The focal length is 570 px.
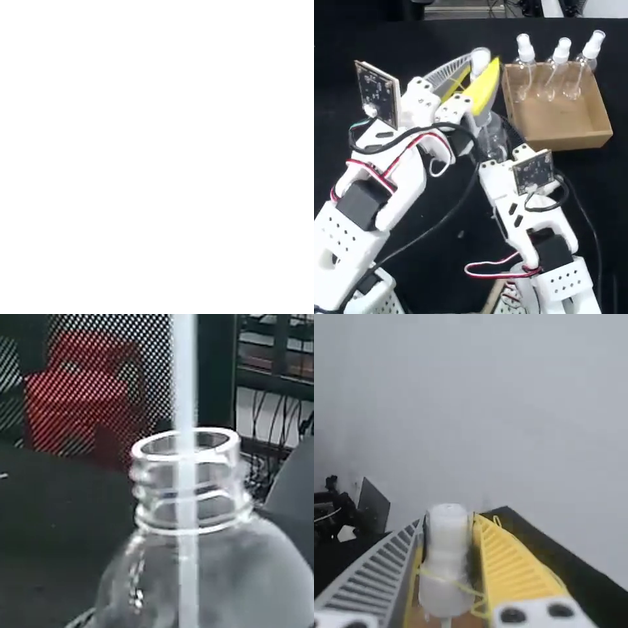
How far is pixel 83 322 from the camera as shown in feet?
2.415

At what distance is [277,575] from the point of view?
10.7 cm

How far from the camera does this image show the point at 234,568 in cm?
10.4

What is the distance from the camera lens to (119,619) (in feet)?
0.357

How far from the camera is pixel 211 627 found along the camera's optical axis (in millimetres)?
102

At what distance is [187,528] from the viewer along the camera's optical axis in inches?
4.05

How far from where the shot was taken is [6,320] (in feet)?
2.534

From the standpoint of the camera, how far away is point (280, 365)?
57.43 inches

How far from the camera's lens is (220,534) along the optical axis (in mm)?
104

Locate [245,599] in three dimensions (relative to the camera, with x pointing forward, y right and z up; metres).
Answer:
(0.103, 0.016, -0.024)
